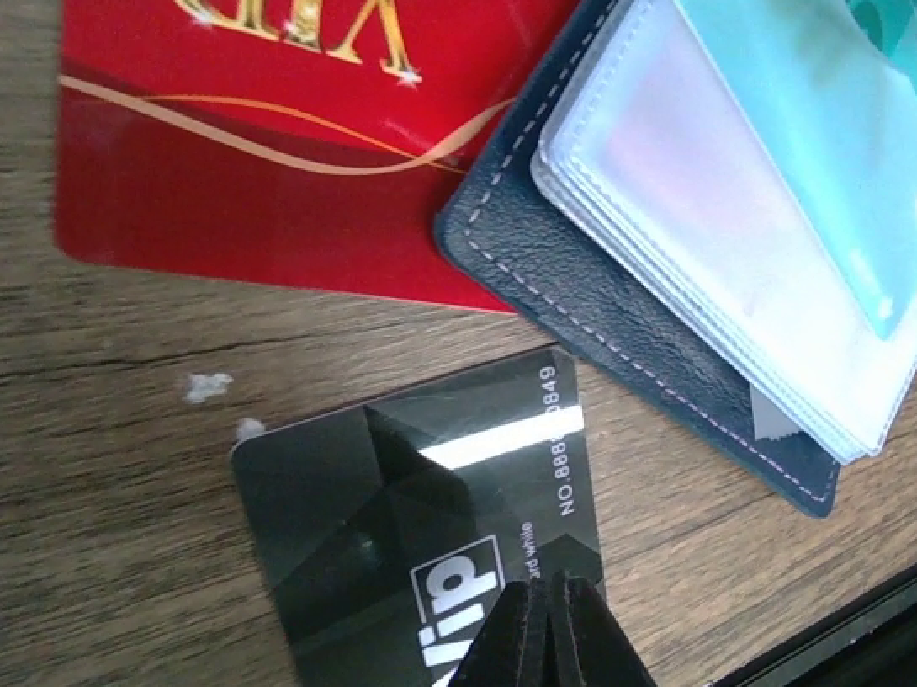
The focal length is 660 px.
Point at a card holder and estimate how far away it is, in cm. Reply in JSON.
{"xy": [502, 234], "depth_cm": 9.3}
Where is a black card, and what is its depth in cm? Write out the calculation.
Pixel: (397, 505)
Edge pixels: (280, 614), (595, 515)
Size in the image = sqrt((595 - 280)^2 + (614 - 515)^2) = 330 px
Physical size: about 5.3 cm
Distance = focal length * physical size / size in the image = 660 * 5.3 / 330 = 10.6 cm
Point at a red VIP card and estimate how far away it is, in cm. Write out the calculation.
Pixel: (271, 125)
Edge pixels: (60, 117), (487, 135)
Size in the image = sqrt((487 - 60)^2 + (135 - 117)^2) = 427 px
Physical size: about 5.0 cm
Distance = focal length * physical size / size in the image = 660 * 5.0 / 427 = 7.7 cm
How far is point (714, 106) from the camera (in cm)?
9.6
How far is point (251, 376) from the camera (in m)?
0.085
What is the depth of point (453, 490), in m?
0.103
